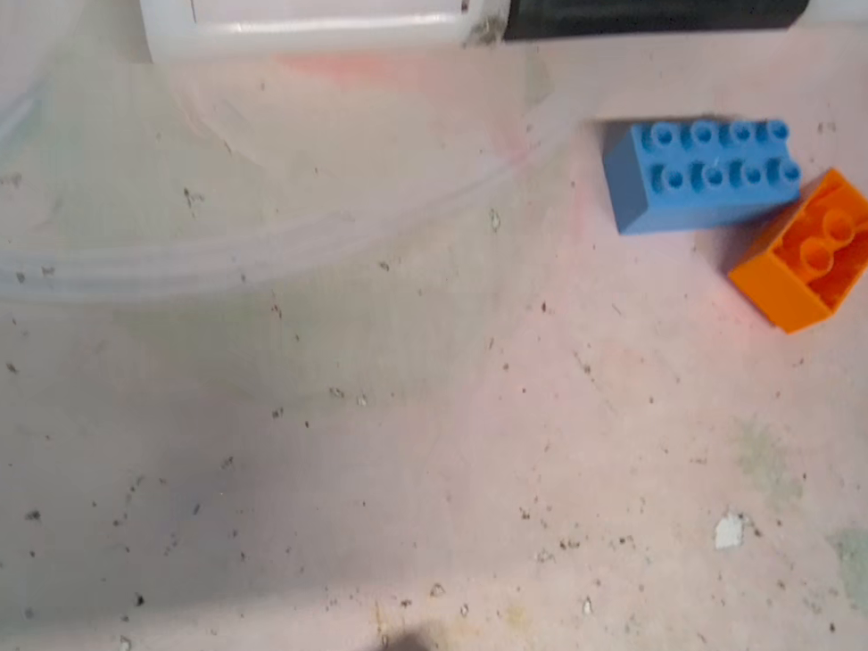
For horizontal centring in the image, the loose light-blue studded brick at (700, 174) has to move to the left.
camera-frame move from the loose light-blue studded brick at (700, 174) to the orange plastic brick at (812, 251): 1.8 in to the right, 0.9 in down and 0.3 in forward
